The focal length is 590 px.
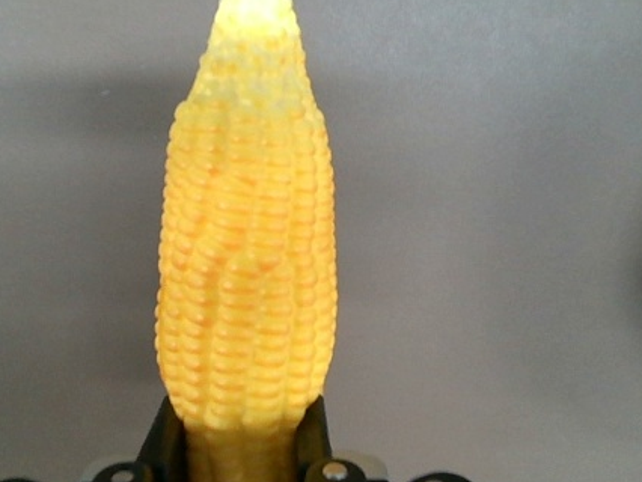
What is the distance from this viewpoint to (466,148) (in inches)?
11.48

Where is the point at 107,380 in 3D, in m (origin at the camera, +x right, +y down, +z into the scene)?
(-0.123, 0.080, 0.332)

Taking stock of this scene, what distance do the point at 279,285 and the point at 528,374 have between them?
247 mm

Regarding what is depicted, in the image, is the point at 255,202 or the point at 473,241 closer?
the point at 255,202

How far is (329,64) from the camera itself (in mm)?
278

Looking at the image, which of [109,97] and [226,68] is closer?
[226,68]

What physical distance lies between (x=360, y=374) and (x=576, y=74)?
0.621 ft

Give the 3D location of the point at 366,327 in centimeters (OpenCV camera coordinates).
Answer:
(2.4, 4.7, 32.2)

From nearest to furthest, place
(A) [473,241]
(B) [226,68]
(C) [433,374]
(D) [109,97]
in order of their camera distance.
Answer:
(B) [226,68] < (D) [109,97] < (A) [473,241] < (C) [433,374]

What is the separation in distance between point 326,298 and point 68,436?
27.9 cm

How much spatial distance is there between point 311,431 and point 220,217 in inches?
2.19

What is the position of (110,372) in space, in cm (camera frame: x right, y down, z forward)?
(-12.1, 7.6, 33.1)

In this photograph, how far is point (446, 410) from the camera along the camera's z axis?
13.29 inches

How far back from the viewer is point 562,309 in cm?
31.8

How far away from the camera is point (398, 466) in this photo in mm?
349

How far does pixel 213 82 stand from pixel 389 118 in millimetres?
176

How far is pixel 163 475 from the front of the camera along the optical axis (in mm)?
124

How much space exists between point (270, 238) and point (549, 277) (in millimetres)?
230

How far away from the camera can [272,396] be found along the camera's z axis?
131 mm

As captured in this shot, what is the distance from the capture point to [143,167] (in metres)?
0.294

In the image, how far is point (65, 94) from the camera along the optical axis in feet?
0.925

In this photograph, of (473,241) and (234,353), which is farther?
(473,241)

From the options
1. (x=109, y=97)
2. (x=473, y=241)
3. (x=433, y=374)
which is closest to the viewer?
(x=109, y=97)
